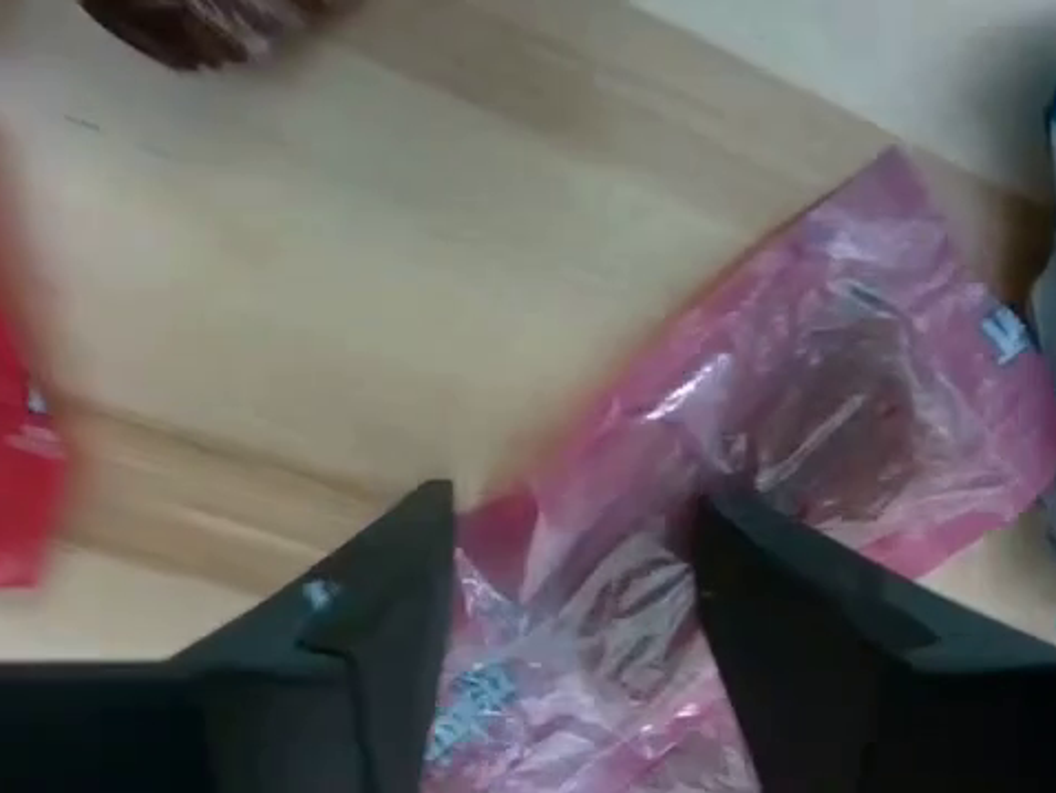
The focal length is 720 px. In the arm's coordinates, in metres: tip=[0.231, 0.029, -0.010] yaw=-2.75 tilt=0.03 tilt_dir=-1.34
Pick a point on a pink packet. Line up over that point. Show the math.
Pink packet: at (814, 442)
Where the gripper would land: (591, 516)
Gap right in the image ≈ 0.034 m
Gap up in the image ≈ 0.011 m
Image right, in the arm's axes = (cos(yaw), sin(yaw)) = (cos(-2.75), sin(-2.75)) = (-0.924, -0.382)
Image up, in the arm's axes = (-sin(yaw), cos(yaw)) = (0.382, -0.924)
Move = gap right * image right + gap up * image up = 0.034 * (-0.924, -0.382) + 0.011 * (0.382, -0.924) = (-0.027, -0.023) m
Goal = tip + move = (0.231, 0.029) + (-0.027, -0.023) = (0.204, 0.006) m
Length of the move = sqrt((-0.027)^2 + (-0.023)^2) = 0.035 m
Lined up already (within 0.02 m)? 0.035 >= 0.02, so no
